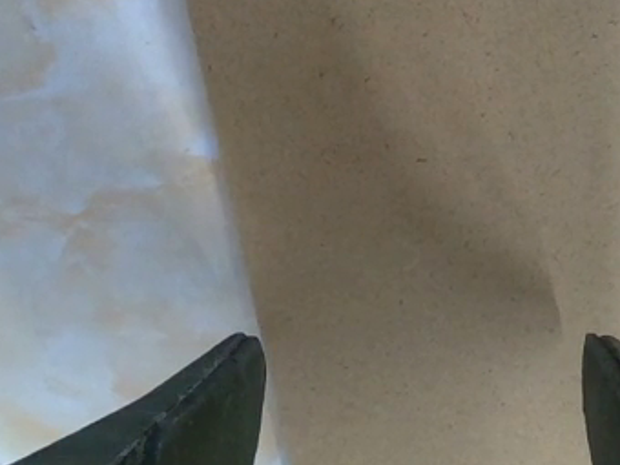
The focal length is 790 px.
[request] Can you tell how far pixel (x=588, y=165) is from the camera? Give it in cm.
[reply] 14 cm
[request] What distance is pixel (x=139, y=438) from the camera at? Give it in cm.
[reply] 10 cm
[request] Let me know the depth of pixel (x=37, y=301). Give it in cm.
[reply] 17 cm
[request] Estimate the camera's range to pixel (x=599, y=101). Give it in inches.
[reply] 5 in
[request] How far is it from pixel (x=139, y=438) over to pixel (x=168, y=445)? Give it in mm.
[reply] 3 mm
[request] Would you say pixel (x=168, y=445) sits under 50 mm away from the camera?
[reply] No
